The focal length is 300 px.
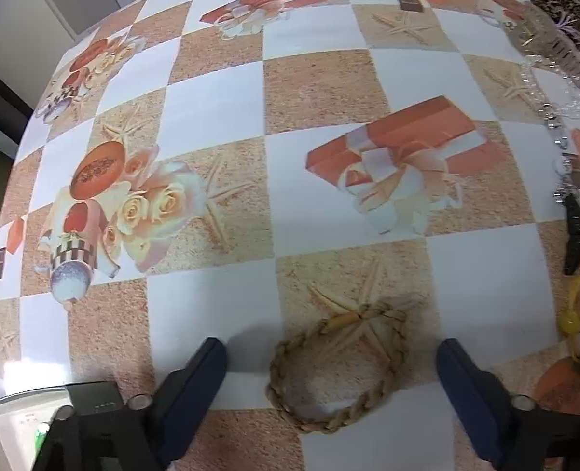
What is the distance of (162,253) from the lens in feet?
0.453

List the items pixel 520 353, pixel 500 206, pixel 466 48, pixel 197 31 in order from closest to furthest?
pixel 520 353, pixel 500 206, pixel 466 48, pixel 197 31

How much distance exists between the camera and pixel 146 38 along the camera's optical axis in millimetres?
199

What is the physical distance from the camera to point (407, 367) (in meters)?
0.107

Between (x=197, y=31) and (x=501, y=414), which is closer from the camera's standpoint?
(x=501, y=414)

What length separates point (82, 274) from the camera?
0.471ft

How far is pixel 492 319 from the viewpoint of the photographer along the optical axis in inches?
4.18

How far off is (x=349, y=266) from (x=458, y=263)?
0.050 metres

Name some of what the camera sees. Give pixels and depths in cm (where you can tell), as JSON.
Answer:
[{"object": "checkered tablecloth", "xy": [309, 86], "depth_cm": 15.5}, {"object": "braided straw bracelet", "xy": [366, 406]}]

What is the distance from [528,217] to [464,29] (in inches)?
6.34

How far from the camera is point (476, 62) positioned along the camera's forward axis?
14.9 centimetres

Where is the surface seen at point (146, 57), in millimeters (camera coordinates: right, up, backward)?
(-121, 145, -190)

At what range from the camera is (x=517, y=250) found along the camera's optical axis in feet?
0.371

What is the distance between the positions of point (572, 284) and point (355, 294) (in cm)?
12.0

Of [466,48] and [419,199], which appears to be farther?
[466,48]

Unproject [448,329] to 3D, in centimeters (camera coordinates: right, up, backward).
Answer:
(6.7, -4.0, -10.9)

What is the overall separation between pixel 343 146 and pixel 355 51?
7.7 centimetres

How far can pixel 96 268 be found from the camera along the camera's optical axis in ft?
0.468
